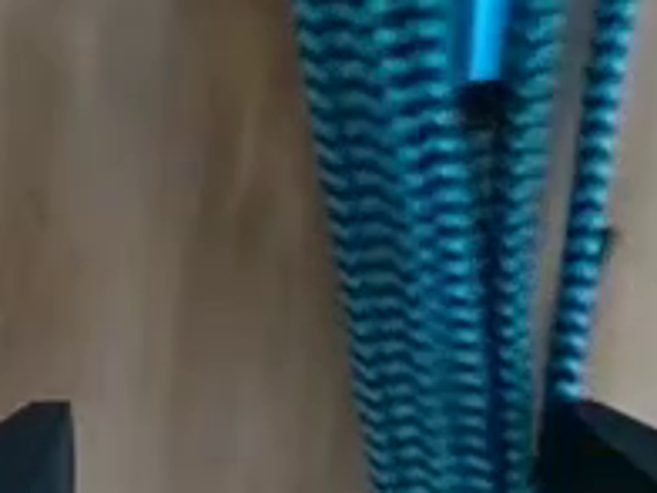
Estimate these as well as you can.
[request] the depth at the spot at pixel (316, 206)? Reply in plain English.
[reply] Looks like 0.119 m.
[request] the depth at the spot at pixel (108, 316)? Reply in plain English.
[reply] Looks like 0.120 m.
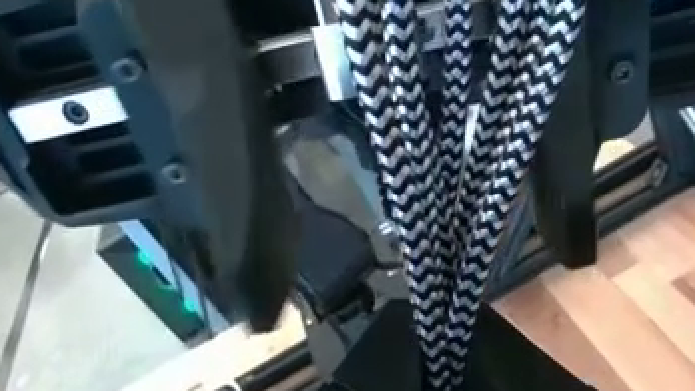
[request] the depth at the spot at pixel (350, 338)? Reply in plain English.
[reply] Looks like 0.631 m.
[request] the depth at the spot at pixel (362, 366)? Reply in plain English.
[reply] Looks like 0.079 m.
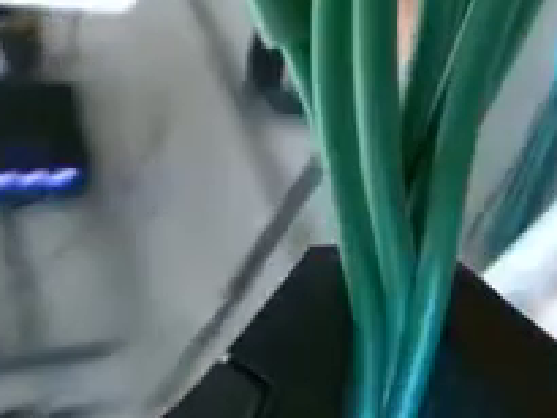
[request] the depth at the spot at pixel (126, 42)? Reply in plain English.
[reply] Looks like 3.586 m.
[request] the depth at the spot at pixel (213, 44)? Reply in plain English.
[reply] Looks like 2.891 m.
